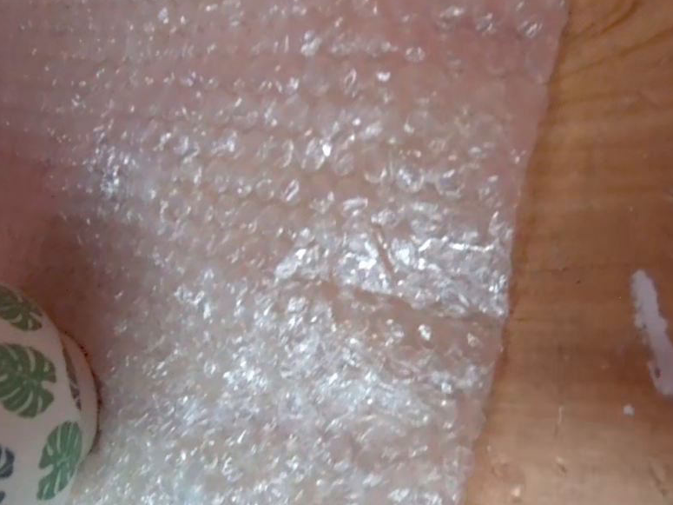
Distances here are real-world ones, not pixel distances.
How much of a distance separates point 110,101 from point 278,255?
0.319ft

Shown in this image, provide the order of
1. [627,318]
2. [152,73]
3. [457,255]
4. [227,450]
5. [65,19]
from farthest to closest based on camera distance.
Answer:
[65,19], [152,73], [227,450], [457,255], [627,318]

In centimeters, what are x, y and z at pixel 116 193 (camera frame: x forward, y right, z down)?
(23.3, -7.8, -1.8)

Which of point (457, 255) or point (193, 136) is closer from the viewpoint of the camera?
point (457, 255)

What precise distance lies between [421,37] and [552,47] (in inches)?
1.40

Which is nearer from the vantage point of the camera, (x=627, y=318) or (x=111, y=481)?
(x=627, y=318)

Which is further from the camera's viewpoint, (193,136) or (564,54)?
(193,136)

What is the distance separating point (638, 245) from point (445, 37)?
0.069 meters

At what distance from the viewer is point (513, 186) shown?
0.459ft

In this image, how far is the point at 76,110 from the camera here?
24.9 centimetres

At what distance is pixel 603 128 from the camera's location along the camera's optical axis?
0.127 m

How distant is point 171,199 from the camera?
0.213 metres

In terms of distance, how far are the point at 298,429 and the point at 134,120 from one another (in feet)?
0.393

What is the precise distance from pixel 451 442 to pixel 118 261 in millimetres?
145

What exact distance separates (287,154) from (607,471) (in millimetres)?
120

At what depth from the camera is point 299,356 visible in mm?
178

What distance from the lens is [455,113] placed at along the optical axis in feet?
0.490

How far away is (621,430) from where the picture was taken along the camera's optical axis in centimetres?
12.1

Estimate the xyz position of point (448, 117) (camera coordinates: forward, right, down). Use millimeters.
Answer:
(150, 30, -31)

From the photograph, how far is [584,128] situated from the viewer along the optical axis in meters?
0.130

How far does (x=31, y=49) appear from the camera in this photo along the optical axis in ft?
0.887

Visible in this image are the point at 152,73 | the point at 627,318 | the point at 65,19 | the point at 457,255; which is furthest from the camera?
the point at 65,19

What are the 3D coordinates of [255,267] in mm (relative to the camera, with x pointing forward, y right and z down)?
(189, -23, 5)
